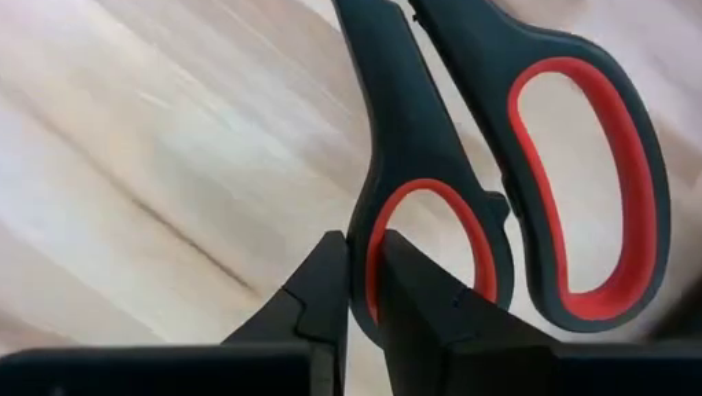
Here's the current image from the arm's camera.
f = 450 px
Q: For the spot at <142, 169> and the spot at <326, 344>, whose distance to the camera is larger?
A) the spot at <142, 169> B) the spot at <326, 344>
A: A
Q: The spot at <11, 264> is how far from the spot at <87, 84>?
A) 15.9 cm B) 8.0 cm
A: B
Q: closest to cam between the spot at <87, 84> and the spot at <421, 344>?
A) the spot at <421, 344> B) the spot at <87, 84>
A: A
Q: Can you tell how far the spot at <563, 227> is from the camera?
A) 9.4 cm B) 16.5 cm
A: B
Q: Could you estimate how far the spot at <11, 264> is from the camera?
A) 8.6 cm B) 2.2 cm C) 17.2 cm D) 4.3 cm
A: C
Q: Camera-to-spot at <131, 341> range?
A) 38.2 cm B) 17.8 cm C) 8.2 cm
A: B
